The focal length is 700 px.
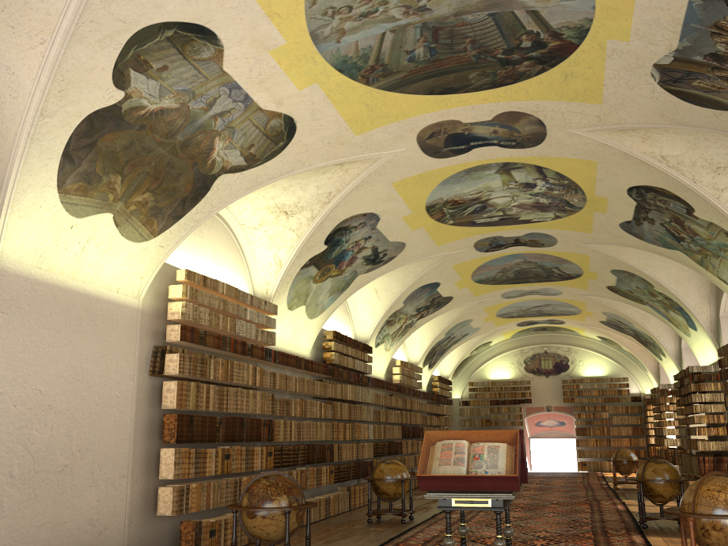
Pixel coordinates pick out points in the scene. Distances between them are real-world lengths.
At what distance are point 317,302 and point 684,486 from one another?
1210 cm

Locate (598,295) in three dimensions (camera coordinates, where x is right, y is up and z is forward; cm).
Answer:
(892, -86, 2649)

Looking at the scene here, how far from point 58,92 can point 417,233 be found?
1124 cm

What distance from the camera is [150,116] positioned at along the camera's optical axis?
384 inches

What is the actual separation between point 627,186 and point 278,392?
9.22 meters

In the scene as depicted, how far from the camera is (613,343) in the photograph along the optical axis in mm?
36455

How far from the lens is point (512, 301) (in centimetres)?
2951

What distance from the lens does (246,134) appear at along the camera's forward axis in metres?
11.3

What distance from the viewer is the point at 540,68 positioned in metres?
10.8

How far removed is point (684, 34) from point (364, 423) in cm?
1727

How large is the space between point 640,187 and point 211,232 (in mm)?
8889

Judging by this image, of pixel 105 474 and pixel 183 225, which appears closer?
pixel 105 474

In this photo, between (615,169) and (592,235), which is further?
(592,235)

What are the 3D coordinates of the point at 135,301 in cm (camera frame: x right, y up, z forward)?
(-376, -48, 1165)

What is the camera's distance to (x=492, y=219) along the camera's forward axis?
60.7ft

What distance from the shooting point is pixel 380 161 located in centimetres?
1388

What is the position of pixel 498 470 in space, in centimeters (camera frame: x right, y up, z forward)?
(164, -241, 851)

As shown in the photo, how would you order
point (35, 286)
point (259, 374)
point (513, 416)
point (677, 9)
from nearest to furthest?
point (677, 9), point (35, 286), point (259, 374), point (513, 416)

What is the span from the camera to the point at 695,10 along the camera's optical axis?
8357 mm

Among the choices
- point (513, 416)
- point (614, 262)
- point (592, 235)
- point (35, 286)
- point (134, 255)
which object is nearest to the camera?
point (35, 286)

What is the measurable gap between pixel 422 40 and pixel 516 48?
1.40m

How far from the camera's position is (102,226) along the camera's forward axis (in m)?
10.4

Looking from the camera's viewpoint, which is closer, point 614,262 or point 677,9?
point 677,9
